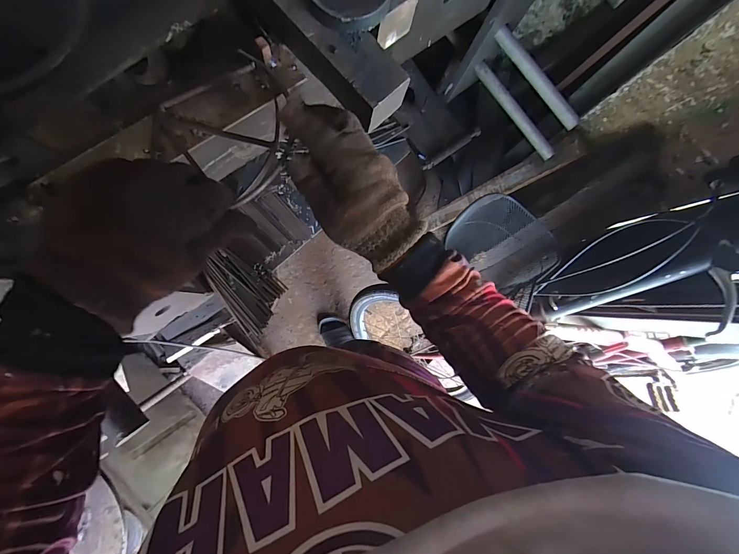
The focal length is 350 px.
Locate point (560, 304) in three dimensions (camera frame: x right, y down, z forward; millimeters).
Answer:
(401, 58, 728)

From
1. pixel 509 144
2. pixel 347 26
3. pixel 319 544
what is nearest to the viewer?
pixel 319 544

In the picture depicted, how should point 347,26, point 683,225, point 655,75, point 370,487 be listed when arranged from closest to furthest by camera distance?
point 370,487
point 347,26
point 683,225
point 655,75

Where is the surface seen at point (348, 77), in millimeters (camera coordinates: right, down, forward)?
(-20, -183, 319)

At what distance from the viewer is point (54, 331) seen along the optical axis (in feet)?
0.69

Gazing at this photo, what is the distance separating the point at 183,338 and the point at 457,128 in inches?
37.69

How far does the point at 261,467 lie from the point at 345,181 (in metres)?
0.23

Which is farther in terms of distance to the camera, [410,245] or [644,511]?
[410,245]

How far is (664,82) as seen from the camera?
2.113 feet

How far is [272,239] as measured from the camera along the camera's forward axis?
2.814 ft

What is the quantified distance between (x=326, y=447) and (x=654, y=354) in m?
1.17

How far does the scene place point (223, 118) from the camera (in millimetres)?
341

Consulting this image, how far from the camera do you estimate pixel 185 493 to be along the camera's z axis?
24.3 cm

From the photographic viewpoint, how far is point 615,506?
0.14 metres

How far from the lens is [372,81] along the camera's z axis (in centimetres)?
31.9

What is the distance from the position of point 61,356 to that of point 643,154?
3.289ft

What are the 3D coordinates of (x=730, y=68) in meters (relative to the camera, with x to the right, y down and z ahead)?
(0.585, -0.337, 0.561)

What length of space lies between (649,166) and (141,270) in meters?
0.97

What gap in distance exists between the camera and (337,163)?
29.8 cm

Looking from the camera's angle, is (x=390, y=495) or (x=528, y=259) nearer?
(x=390, y=495)

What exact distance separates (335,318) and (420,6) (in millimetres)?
975

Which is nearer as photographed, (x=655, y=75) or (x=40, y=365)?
(x=40, y=365)

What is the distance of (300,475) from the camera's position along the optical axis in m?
0.22
